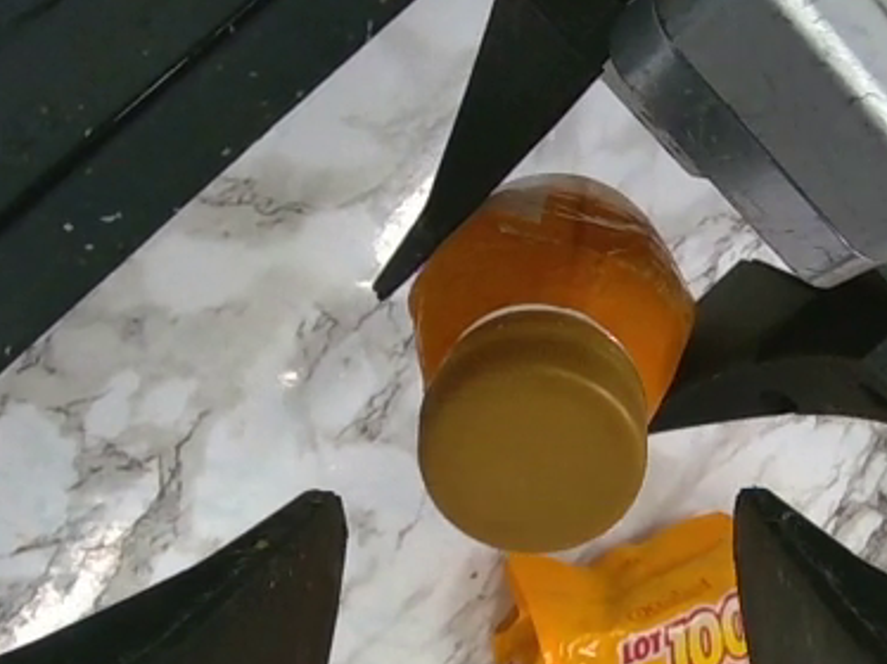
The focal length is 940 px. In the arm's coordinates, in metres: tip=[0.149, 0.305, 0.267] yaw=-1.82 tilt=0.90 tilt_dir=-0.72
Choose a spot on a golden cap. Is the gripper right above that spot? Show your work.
Golden cap: at (532, 420)
Going straight down, the gripper lands at: (500, 499)
Offset right in the image ≈ 0.003 m
Offset up in the image ≈ 0.014 m
Image right, in the arm's axes = (cos(yaw), sin(yaw)) = (cos(-1.82), sin(-1.82)) = (-0.247, -0.969)
Image up, in the arm's axes = (-sin(yaw), cos(yaw)) = (0.969, -0.247)
Move = offset right · image right + offset up · image up = 0.003 · (-0.247, -0.969) + 0.014 · (0.969, -0.247) = (0.013, -0.006) m
New position = tip + move = (0.149, 0.305) + (0.013, -0.006) = (0.162, 0.299) m
Length of the move = √(0.013² + (-0.006)²) = 0.014 m
Lined up (within 0.02 m)? 0.014 < 0.02, so yes
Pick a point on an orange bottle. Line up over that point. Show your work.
Orange bottle: at (553, 304)
Going straight down, the gripper lands at: (500, 499)
Offset right in the image ≈ 0.018 m
Offset up in the image ≈ 0.034 m
Image right, in the arm's axes = (cos(yaw), sin(yaw)) = (cos(-1.82), sin(-1.82)) = (-0.247, -0.969)
Image up, in the arm's axes = (-sin(yaw), cos(yaw)) = (0.969, -0.247)
Move = offset right · image right + offset up · image up = 0.018 · (-0.247, -0.969) + 0.034 · (0.969, -0.247) = (0.029, -0.026) m
New position = tip + move = (0.149, 0.305) + (0.029, -0.026) = (0.178, 0.279) m
Length of the move = √(0.029² + (-0.026)²) = 0.039 m
Lined up already (within 0.02 m)? 0.039 ≥ 0.02, so no
